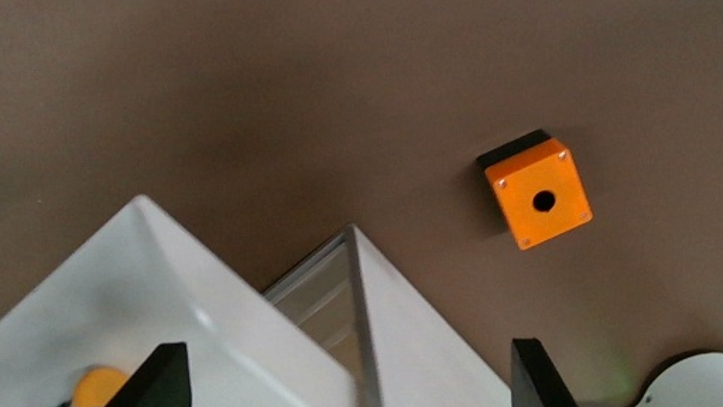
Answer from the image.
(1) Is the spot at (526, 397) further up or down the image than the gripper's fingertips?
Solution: The spot at (526, 397) is further down in the image.
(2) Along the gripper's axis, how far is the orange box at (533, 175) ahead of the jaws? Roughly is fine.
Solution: The along-axis distance from the fingertips to the orange box works out to 13 inches.
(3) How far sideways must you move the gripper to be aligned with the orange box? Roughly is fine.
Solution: The lateral offset of the orange box from the gripper fingertips is 6 inches to the right.
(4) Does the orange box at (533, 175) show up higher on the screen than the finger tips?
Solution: Yes.
